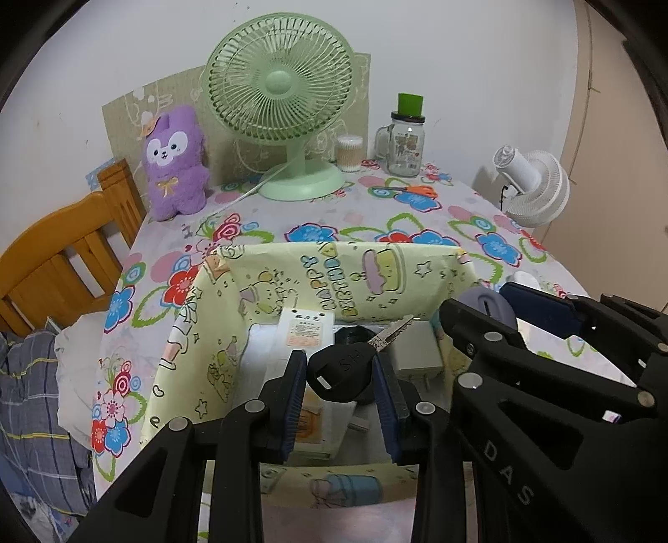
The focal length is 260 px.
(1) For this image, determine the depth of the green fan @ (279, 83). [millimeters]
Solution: Depth: 240 millimeters.
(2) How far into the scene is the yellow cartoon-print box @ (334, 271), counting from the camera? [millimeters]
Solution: About 187 millimeters.
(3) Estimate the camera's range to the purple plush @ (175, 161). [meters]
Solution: Approximately 0.345 meters.
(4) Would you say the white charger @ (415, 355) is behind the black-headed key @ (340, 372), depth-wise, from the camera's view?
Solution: yes
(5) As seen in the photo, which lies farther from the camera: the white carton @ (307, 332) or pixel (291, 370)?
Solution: It's the white carton @ (307, 332).
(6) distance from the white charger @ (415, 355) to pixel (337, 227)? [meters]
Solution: Straight line: 0.233 meters.
